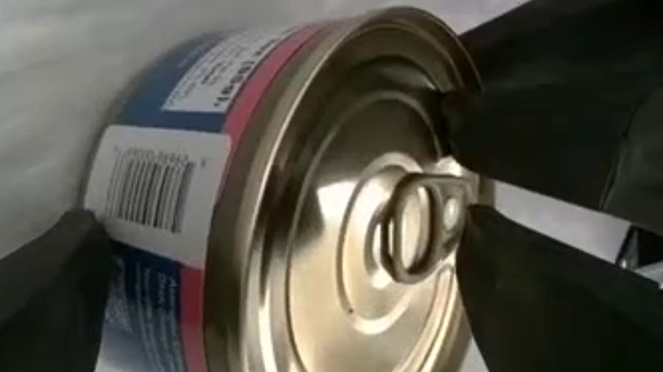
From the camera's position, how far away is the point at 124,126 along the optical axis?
11.0 centimetres

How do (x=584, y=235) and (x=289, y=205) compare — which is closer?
(x=289, y=205)

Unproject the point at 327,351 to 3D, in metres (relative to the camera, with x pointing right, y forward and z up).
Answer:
(-0.001, 0.112, -0.028)

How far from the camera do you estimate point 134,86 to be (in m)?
0.118

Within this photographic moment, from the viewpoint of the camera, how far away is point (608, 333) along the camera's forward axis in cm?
7.7

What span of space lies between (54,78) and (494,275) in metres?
0.076

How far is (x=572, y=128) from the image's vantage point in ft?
0.433

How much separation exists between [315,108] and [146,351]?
0.162 feet

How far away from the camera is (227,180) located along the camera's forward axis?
95 mm

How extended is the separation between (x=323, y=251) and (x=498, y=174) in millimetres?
50

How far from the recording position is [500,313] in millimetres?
98

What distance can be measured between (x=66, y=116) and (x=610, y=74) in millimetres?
131

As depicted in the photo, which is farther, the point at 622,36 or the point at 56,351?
the point at 622,36

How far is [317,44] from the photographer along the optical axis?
4.09 inches

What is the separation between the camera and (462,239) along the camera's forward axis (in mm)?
109

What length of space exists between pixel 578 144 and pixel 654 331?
68 millimetres

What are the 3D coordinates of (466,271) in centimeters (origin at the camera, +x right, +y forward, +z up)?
(2.1, 10.8, -1.3)

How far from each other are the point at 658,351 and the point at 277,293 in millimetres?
50

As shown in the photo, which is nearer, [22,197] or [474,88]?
[22,197]

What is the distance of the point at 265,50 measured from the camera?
10.8cm

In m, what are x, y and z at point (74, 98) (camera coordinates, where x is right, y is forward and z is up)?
(-0.045, 0.107, 0.015)

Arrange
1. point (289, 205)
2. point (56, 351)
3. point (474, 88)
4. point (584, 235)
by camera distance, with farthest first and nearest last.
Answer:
point (584, 235), point (474, 88), point (289, 205), point (56, 351)

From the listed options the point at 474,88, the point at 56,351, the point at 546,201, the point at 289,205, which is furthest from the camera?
the point at 546,201
